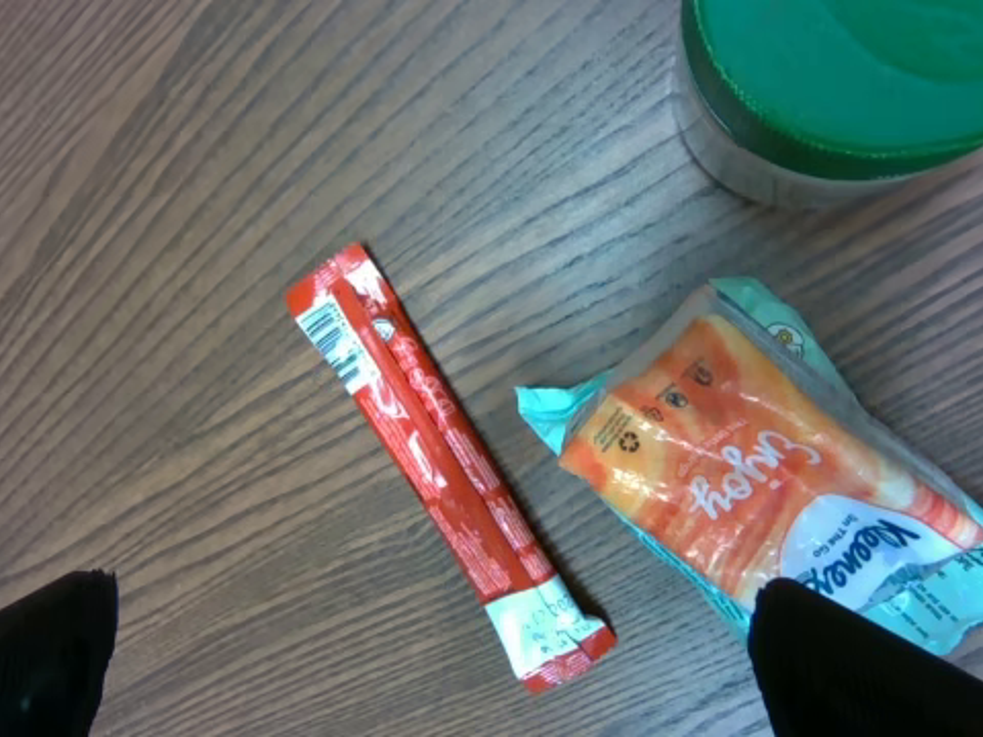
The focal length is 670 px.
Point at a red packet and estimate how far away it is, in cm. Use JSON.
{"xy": [345, 306], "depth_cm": 22.0}
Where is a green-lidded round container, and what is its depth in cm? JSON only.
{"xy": [844, 91], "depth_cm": 10.5}
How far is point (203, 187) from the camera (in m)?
0.241
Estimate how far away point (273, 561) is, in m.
0.254
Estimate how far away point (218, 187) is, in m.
0.239
